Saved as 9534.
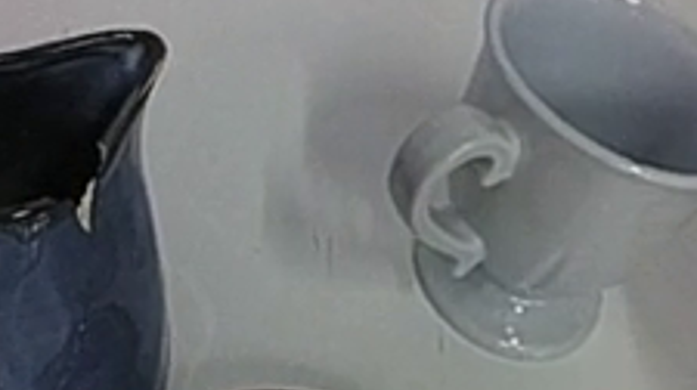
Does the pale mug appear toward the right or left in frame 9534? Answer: right
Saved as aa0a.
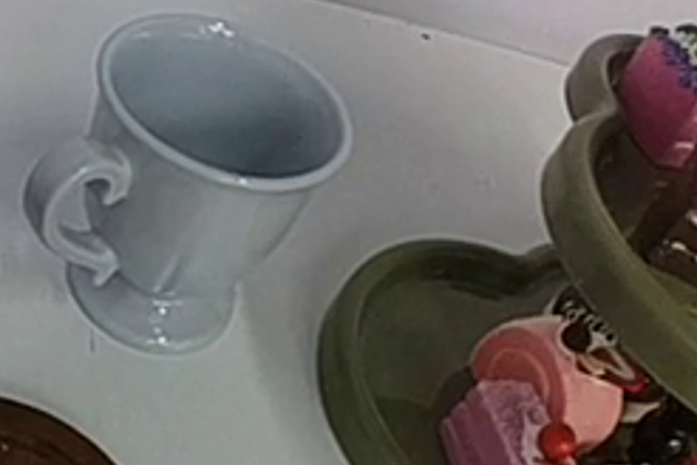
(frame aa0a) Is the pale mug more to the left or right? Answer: left
